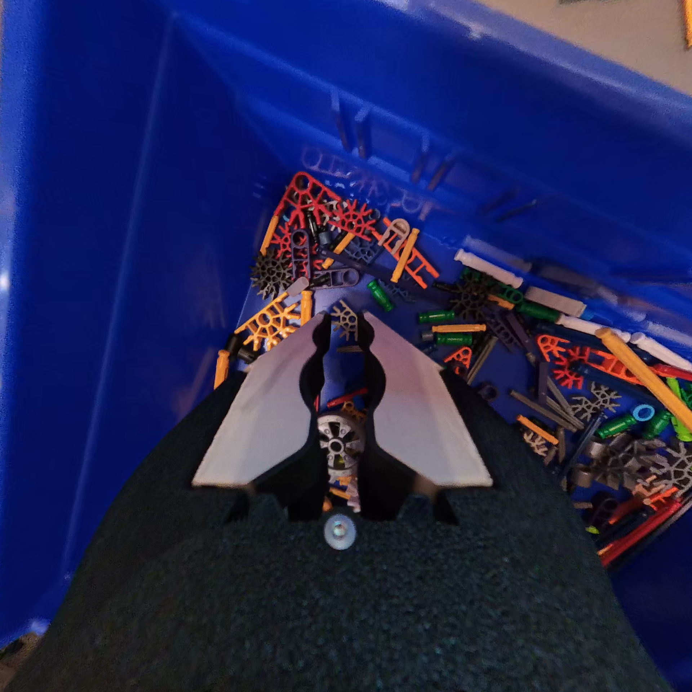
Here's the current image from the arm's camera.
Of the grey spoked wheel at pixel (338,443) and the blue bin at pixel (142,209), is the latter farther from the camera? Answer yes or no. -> No.
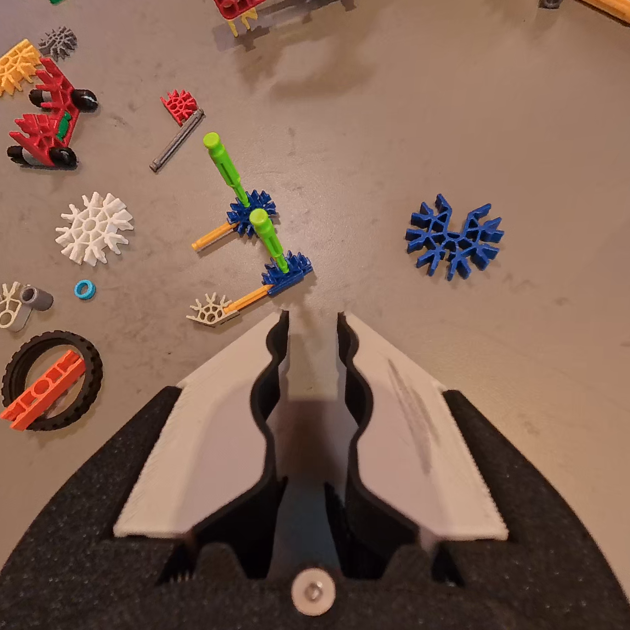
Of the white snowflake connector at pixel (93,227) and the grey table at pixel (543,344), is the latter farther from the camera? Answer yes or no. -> No.
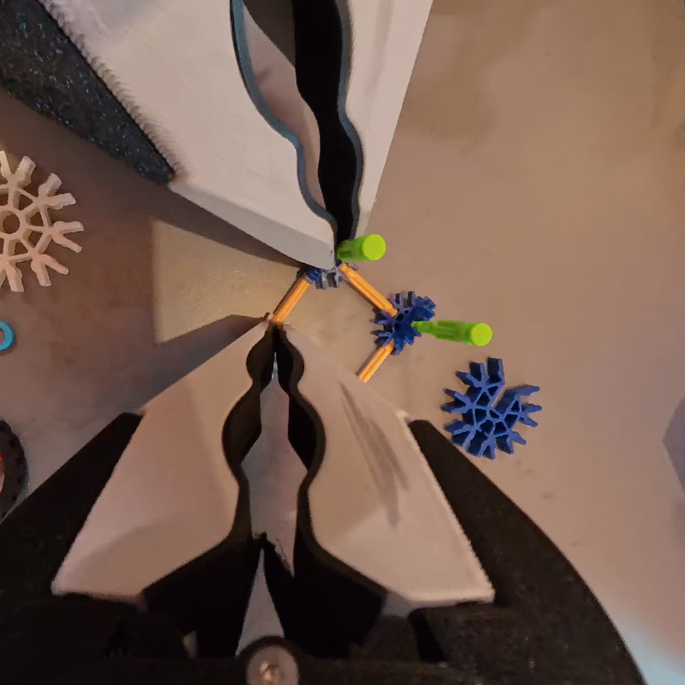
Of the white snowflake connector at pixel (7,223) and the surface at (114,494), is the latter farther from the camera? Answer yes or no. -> No.
